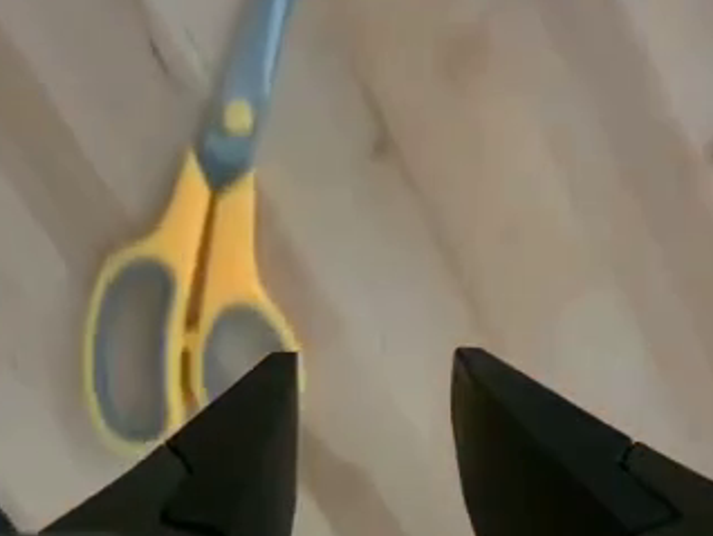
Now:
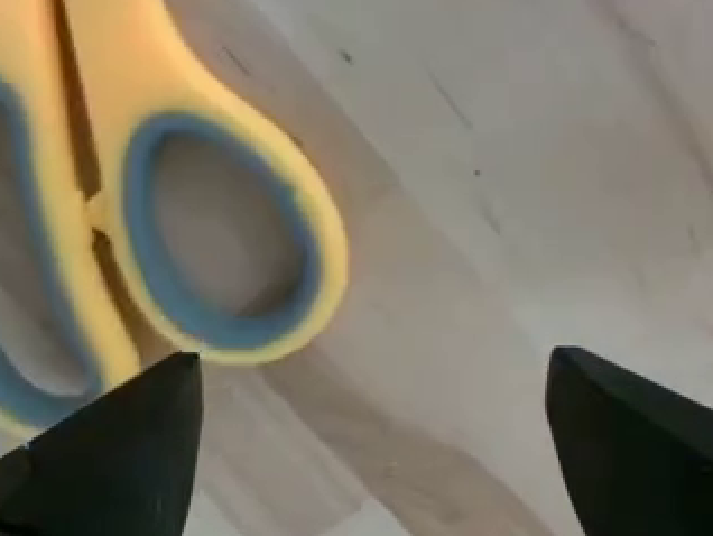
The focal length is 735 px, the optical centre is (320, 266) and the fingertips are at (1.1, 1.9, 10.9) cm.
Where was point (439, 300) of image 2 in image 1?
[352, 397]
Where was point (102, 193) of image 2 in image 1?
[196, 332]
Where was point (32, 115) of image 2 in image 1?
[178, 289]
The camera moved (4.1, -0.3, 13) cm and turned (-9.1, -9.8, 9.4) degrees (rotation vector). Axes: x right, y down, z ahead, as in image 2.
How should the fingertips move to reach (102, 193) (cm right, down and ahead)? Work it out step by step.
In image 1: (196, 332)
Lens distortion: small
Without the rotation = (196, 332) rotated by (9.1, 9.8, -9.4) degrees = (325, 224)
Parallax in x = 325 − 102 = 223 px
Pixels from centre = 325 − 320 = 5 px
Depth = (focal length × move right − pixels from centre × move ahead) ÷ parallax = (735 × 4.1 − 5 × 13) ÷ 223 = (3013.5 − 65) ÷ 223 = 2948.5 ÷ 223 = 13.2 cm
Right of the camera = (x − centre x) × depth ÷ focal length = (102 − 320) × 13.2 ÷ 735 = -3.9 cm
Down from the camera = (y − centre y) × depth ÷ focal length = (193 − 266) × 13.2 ÷ 735 = -1.3 cm
From the fingertips = (right, down, depth) − fingertips = (-3.9, -1.3, 13.2) − (1.1, 1.9, 10.9) = (-5.0, -3.2, 2.3) cm
If I closed now, would that point be between the fingertips? no
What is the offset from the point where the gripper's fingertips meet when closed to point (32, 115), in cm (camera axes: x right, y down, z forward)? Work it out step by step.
In image 1: (178, 289)
Lens distortion: small
Without the rotation = (178, 289) rotated by (9.1, 9.8, -9.4) degrees = (301, 185)
Parallax in x = 301 − 32 = 269 px
Pixels from centre = 301 − 320 = -19 px
Depth = (focal length × move right − pixels from centre × move ahead) ÷ parallax = (735 × 4.1 − (-19) × 13) ÷ 269 = (3013.5 − (-247)) ÷ 269 = 3260.5 ÷ 269 = 12.1 cm
Right of the camera = (x − centre x) × depth ÷ focal length = (32 − 320) × 12.1 ÷ 735 = -4.7 cm
Down from the camera = (y − centre y) × depth ÷ focal length = (115 − 266) × 12.1 ÷ 735 = -2.5 cm
From the fingertips = (right, down, depth) − fingertips = (-4.7, -2.5, 12.1) − (1.1, 1.9, 10.9) = (-5.8, -4.4, 1.2) cm
If I closed now, would that point be between the fingertips? no
